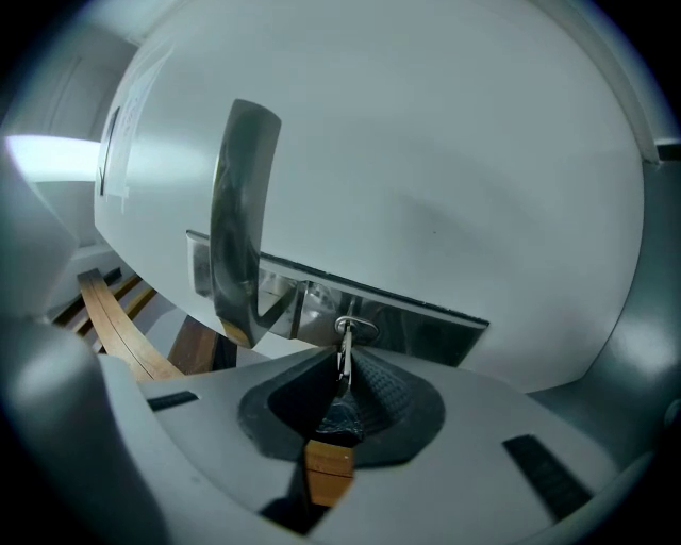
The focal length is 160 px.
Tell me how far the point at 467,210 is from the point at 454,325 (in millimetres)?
95

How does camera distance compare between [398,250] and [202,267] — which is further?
[202,267]

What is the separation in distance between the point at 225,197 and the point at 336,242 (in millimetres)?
77

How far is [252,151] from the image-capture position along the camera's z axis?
0.215 ft

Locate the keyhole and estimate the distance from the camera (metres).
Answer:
[353, 327], 0.137 metres

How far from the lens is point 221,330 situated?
0.548ft

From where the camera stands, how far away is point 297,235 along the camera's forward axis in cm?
12.1

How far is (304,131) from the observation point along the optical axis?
98 mm

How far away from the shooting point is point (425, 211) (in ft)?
0.339

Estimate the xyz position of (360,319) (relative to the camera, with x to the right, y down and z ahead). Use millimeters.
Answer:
(15, 41, 129)

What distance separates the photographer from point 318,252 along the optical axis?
0.403ft

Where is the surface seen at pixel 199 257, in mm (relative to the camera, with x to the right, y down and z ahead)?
(-149, -14, 136)

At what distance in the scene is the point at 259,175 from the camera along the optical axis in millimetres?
76

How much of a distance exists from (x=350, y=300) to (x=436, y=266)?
0.235 ft

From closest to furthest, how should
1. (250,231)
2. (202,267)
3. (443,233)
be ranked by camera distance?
1. (250,231)
2. (443,233)
3. (202,267)

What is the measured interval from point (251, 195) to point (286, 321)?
0.105 meters

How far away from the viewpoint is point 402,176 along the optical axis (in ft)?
0.324

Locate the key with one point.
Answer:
(347, 357)
